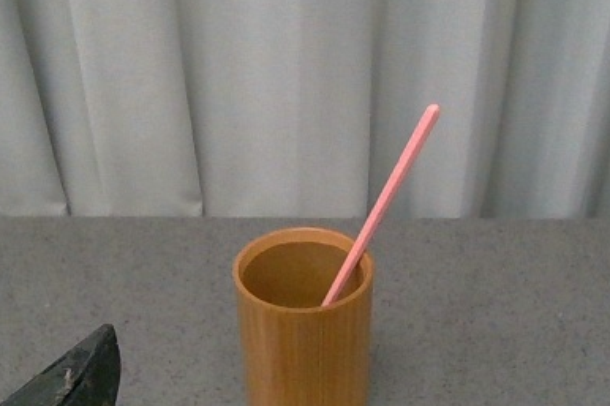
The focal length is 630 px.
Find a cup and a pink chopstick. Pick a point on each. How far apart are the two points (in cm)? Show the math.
Cup: at (304, 346), depth ≈ 34.8 cm
Pink chopstick: at (419, 136), depth ≈ 35.9 cm
Offset across the image ≈ 13.4 cm
Depth offset = 35.9 - 34.8 = 1.1 cm
Distance = sqrt(offset across the image^2 + depth offset^2) = sqrt(13.4^2 + 1.1^2) = 13.4 cm
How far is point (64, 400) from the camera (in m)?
0.08
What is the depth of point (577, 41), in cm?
58.5
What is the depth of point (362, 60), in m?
0.58
